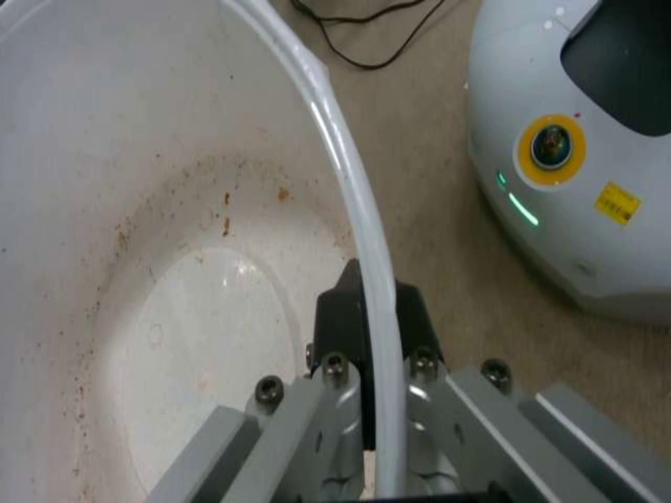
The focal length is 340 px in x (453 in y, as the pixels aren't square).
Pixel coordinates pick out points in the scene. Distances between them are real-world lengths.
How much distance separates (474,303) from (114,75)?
66.9 cm

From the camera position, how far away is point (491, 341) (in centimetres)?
67.2

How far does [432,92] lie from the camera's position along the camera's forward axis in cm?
83.5

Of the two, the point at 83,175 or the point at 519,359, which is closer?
the point at 83,175

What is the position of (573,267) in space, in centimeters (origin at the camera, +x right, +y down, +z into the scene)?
(34.8, 1.5, 50.2)

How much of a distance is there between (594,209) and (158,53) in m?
0.510

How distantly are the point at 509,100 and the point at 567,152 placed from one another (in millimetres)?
105

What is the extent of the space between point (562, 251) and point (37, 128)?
58.7 centimetres

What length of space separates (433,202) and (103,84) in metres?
0.686

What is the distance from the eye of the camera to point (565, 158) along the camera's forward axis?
45.9cm

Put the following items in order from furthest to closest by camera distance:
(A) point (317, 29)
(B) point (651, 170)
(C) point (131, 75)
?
1. (A) point (317, 29)
2. (B) point (651, 170)
3. (C) point (131, 75)

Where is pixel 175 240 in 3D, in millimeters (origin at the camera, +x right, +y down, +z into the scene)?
(-98, -6, 210)

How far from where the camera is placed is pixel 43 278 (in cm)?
19.5

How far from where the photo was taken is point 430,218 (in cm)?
77.2

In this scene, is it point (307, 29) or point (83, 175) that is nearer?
point (83, 175)

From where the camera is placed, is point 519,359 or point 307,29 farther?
point 307,29

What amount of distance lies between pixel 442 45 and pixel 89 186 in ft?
2.784

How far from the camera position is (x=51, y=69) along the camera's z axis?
0.564 feet

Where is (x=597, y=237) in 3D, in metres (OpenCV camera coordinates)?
(0.346, -0.015, 0.453)

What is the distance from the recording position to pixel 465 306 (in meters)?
0.704

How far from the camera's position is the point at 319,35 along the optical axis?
102.8 cm

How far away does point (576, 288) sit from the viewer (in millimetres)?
533

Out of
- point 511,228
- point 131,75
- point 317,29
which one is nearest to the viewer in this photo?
point 131,75
